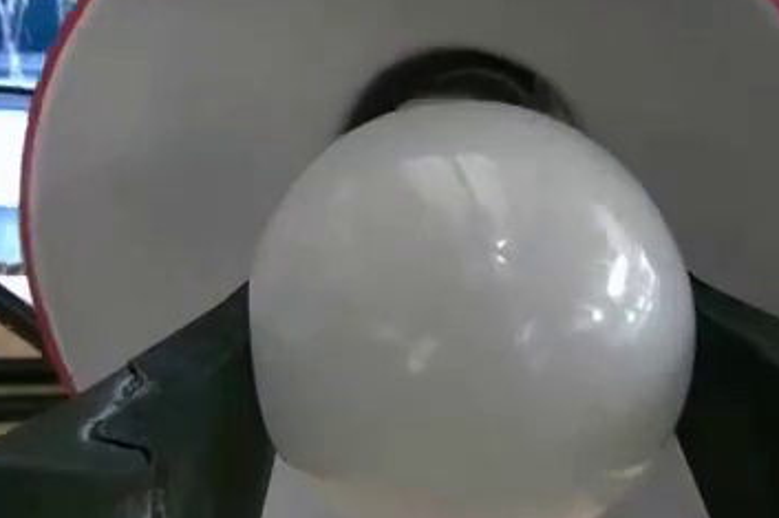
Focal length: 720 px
<question>Does the white lightbulb @ (462, 322) lie closer than 20 millimeters to the tips of the claw? Answer in JSON.</question>
<answer>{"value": false}</answer>
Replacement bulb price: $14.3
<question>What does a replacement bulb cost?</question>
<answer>$14.3</answer>
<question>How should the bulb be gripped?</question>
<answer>Gently, without squeezing hard.</answer>
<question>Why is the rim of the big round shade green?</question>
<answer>It's red, not green.</answer>
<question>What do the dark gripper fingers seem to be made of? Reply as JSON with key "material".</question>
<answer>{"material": "rubber"}</answer>
